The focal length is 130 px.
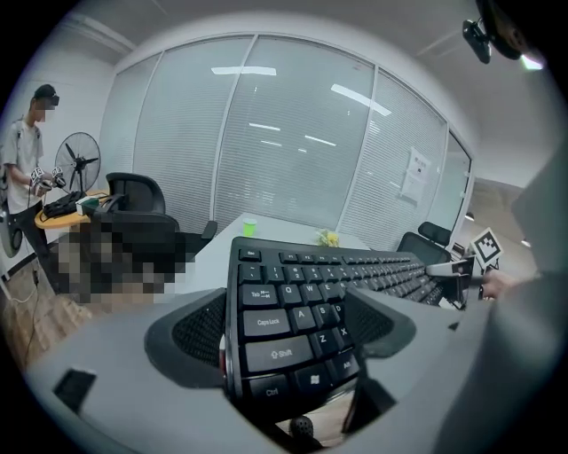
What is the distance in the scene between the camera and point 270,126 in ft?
2.668

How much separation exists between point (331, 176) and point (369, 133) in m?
0.483

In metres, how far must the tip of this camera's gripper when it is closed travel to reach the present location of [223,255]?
0.444

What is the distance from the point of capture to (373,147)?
2.773 feet

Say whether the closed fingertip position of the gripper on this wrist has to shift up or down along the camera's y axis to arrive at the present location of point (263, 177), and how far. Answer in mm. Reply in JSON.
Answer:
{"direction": "up", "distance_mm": 419}

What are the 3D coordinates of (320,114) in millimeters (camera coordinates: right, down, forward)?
(257, -807, 775)

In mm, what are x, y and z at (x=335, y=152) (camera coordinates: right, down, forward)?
(368, -545, 875)

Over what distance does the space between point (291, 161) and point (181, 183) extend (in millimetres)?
929

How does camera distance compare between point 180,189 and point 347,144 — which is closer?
point 347,144

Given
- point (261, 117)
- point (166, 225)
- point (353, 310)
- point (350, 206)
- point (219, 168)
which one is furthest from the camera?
point (350, 206)

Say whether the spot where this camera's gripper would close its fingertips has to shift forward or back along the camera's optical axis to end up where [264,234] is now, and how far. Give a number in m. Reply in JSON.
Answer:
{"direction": "forward", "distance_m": 0.621}

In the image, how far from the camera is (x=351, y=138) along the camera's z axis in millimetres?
830

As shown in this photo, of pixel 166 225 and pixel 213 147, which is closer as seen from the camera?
pixel 166 225

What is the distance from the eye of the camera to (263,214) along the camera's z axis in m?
1.050

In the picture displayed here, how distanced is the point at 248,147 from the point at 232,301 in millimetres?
1033

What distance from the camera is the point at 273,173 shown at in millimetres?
938

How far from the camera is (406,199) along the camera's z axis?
982mm

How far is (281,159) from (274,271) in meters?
0.956

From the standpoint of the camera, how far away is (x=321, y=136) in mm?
836

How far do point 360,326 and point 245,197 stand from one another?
3.422 ft

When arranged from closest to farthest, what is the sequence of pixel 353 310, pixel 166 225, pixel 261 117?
pixel 353 310
pixel 166 225
pixel 261 117

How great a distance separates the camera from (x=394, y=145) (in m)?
0.824

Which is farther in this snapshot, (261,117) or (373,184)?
(373,184)

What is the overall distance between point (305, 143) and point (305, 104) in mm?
300

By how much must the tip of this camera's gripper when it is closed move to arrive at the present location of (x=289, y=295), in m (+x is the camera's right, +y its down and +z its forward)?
(-0.004, -0.003, -0.019)

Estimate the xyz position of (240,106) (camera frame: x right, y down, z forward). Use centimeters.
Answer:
(-32.6, -87.7, 75.0)

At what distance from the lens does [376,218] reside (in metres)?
1.054
